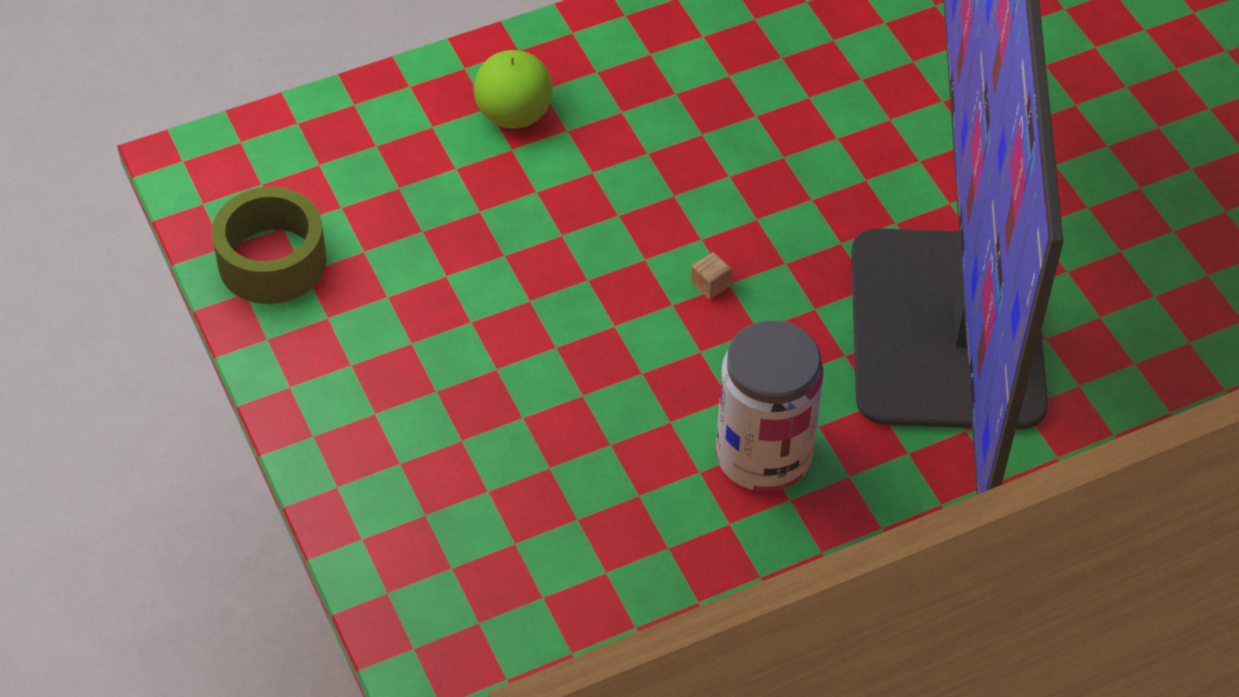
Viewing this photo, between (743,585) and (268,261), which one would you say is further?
(268,261)

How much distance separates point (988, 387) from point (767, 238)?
423mm

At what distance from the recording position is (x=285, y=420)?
6.984ft

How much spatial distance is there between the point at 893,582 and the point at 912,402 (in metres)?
0.717

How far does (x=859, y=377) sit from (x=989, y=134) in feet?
1.015

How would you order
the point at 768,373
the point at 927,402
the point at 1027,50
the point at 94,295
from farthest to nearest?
the point at 94,295
the point at 927,402
the point at 768,373
the point at 1027,50

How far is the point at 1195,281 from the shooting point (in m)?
2.234

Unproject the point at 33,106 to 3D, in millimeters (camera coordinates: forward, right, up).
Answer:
(3151, -767, 317)

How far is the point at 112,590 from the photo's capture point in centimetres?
271.9

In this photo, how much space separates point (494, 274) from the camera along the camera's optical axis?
7.313 ft

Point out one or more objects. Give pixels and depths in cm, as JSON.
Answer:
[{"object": "jar", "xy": [769, 405], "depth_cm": 198.6}, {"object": "cube", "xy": [711, 275], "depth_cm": 219.8}]

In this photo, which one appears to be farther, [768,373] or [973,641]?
[768,373]

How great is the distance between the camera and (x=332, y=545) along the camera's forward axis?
2053mm

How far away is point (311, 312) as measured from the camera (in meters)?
2.200

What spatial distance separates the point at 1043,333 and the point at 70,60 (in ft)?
5.074

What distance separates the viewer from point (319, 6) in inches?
128.56

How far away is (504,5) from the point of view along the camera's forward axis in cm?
327.1

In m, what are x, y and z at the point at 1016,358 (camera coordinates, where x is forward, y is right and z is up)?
(1.754, 0.289, -0.007)
